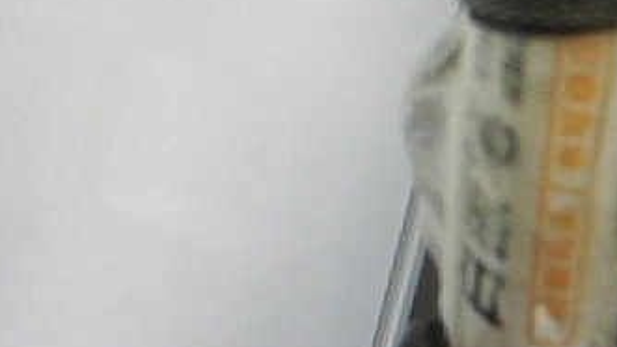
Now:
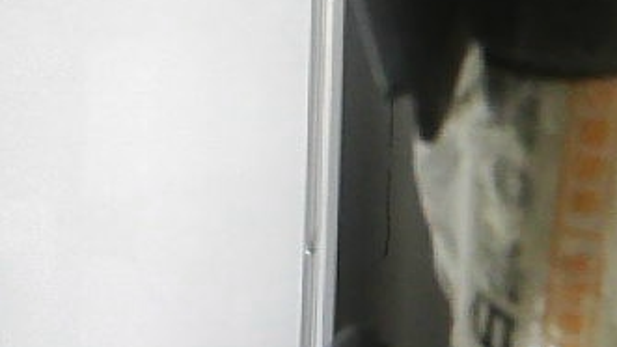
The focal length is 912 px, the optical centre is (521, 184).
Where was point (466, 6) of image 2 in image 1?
moved
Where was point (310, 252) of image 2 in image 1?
hidden
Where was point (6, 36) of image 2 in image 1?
out of view
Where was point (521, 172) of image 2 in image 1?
moved
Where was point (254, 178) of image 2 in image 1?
out of view
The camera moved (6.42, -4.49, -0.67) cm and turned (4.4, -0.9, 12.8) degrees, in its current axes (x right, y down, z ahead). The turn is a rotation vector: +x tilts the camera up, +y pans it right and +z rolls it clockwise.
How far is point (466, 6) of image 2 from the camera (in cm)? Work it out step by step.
Same point in image 1: it moved, so can't triangulate
Depth ≈ 6.8 cm
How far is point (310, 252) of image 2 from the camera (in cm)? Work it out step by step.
Same point in image 1: hidden, so can't triangulate
Depth ≈ 41.0 cm
